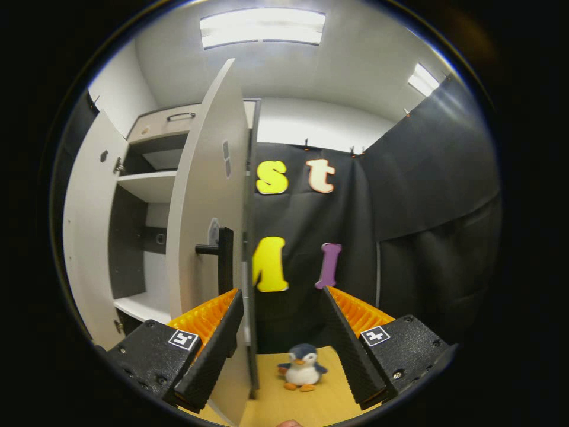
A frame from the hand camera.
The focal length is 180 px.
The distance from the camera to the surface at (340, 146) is 45.7 inches.
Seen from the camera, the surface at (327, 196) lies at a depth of 38.6 inches.
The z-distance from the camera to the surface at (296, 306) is 31.8 inches.
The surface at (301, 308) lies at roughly 31.9 inches from the camera.
